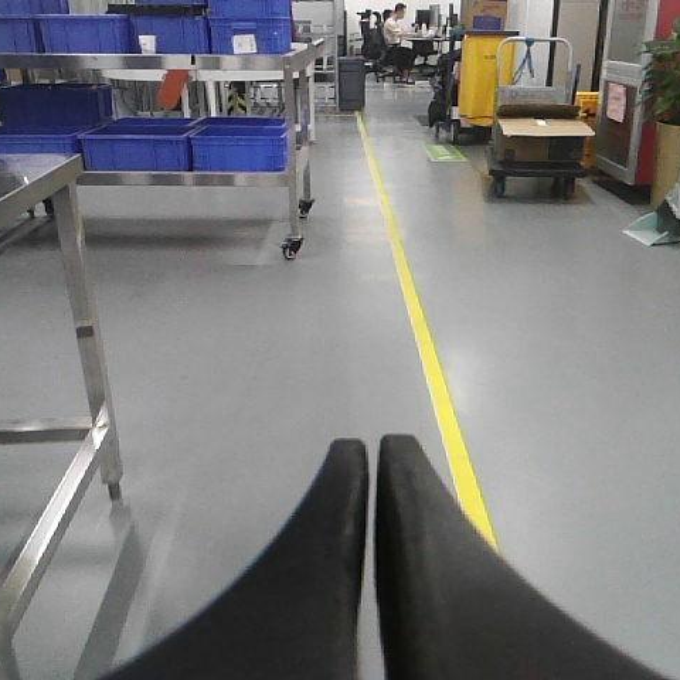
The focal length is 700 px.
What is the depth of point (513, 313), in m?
2.564
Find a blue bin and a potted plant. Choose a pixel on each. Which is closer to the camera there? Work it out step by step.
Blue bin: at (220, 148), depth ≈ 315.3 cm
Potted plant: at (677, 57), depth ≈ 361.7 cm
Depths: 315.3 < 361.7
Closer to the camera: blue bin
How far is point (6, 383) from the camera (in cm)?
213.5
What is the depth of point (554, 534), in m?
1.436
